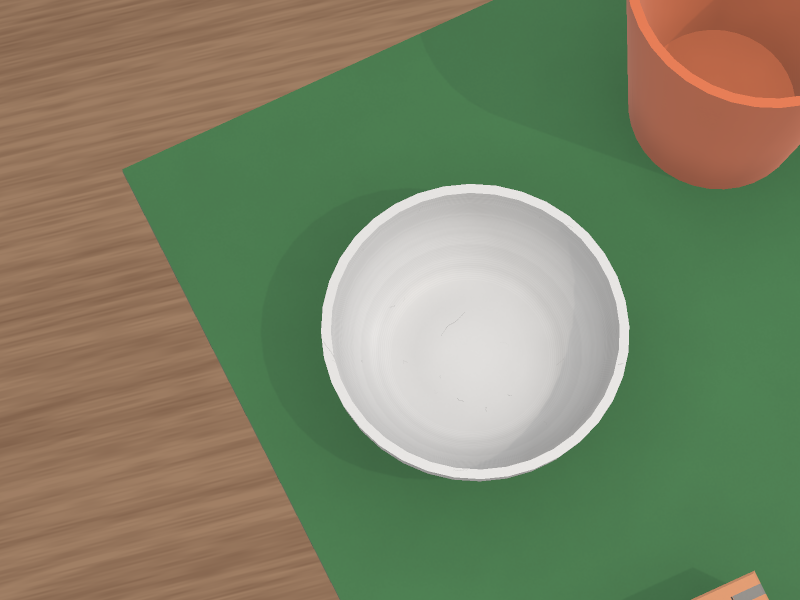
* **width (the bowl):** 0.094 metres.
